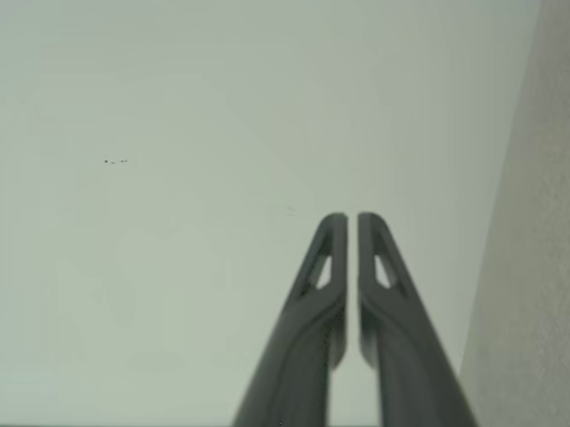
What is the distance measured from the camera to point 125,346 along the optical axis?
88.3 centimetres

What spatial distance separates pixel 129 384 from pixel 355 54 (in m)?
0.739

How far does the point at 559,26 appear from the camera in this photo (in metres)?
0.274

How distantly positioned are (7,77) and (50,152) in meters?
0.109

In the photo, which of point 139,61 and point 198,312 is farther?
point 198,312

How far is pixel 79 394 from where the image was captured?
97.0 centimetres

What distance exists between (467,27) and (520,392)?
417mm

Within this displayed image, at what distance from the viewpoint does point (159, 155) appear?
2.231 ft

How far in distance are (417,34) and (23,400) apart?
1003mm

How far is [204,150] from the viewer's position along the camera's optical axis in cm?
67.3

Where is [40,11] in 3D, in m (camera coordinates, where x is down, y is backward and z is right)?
(-0.241, -0.581, -0.288)

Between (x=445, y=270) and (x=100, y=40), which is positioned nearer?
(x=100, y=40)

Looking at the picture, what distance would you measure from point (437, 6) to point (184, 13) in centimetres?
30.3

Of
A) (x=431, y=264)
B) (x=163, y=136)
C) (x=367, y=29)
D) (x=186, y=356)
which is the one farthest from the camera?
(x=186, y=356)

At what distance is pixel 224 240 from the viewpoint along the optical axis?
0.735 meters

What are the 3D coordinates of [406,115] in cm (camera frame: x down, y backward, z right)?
(-13.3, -61.4, 16.4)

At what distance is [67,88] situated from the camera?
0.634 meters

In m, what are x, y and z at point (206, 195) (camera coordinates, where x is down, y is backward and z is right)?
(-0.028, -0.703, -0.112)

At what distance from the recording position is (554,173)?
280 millimetres

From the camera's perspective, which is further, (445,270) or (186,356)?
(186,356)

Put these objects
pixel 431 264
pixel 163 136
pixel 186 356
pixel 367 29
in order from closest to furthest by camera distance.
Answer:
1. pixel 367 29
2. pixel 163 136
3. pixel 431 264
4. pixel 186 356

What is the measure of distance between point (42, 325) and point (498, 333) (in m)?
0.773

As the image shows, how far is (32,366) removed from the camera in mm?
937
